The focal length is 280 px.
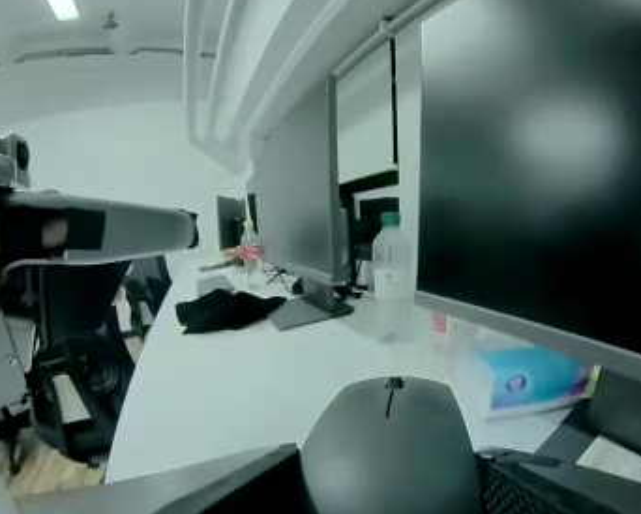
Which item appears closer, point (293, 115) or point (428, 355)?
point (428, 355)

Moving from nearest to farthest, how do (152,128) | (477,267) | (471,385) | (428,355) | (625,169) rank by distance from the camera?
(625,169), (477,267), (471,385), (428,355), (152,128)

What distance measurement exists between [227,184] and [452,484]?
326.7 cm

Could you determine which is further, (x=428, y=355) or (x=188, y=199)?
(x=188, y=199)

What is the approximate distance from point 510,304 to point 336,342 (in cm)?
34.3

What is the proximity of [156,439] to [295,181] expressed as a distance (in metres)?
0.461

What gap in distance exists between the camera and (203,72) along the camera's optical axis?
9.459 feet

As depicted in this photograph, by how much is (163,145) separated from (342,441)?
134.17 inches

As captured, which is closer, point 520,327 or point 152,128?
point 520,327

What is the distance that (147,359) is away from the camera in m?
0.498

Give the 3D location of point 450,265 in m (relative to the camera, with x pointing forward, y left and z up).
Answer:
(0.242, -0.118, -0.005)

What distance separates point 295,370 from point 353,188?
1078mm

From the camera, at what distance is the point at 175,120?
9.397 feet

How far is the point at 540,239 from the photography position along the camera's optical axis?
0.160 m

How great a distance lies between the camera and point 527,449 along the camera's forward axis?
0.170 meters

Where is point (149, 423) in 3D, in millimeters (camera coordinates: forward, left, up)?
(304, 224, -193)

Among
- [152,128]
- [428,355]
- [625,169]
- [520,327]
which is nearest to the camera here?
[625,169]

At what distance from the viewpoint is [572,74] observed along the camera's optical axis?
5.05 inches

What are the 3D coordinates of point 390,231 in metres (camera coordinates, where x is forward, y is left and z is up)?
(0.431, -0.106, 0.041)

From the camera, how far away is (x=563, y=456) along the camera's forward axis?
0.460ft

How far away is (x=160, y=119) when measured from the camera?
9.219ft

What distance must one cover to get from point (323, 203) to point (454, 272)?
0.246m

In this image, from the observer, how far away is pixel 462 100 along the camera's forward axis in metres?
0.220
